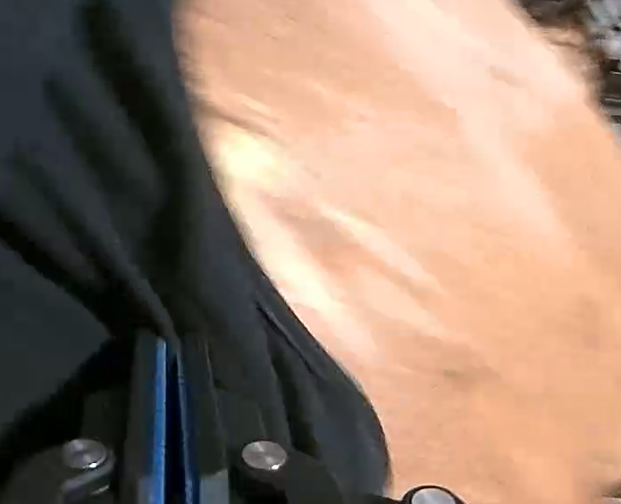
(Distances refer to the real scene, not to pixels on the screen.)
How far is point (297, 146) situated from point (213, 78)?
4.0cm

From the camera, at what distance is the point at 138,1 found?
16.1 centimetres

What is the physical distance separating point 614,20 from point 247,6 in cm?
203.2

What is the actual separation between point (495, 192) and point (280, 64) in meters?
0.139

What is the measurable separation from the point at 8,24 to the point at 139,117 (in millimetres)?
48

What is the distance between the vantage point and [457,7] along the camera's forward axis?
34.4cm

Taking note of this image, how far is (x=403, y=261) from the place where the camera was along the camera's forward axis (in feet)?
0.706

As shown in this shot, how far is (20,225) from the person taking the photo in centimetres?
11.9

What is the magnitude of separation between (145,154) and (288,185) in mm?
59

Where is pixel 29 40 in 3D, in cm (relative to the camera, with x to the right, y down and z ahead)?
(-7.8, -6.1, 13.1)

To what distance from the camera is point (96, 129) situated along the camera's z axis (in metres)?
0.137

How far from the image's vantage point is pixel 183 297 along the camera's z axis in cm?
13.9

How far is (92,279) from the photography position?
128 millimetres

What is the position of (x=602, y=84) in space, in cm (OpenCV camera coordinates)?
(116.8, -58.1, 180.9)

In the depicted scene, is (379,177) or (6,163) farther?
(379,177)

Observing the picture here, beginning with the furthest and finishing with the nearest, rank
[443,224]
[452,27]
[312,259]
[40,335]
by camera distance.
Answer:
[452,27], [443,224], [312,259], [40,335]

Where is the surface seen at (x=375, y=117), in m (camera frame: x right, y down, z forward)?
(0.030, -0.058, 0.234)

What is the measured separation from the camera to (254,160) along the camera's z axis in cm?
18.4

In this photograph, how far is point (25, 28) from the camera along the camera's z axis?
0.131m

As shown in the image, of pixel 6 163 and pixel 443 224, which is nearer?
pixel 6 163

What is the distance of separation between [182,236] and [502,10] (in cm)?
38.3

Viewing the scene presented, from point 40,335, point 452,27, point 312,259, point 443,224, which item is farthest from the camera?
point 452,27

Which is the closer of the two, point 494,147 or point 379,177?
point 379,177
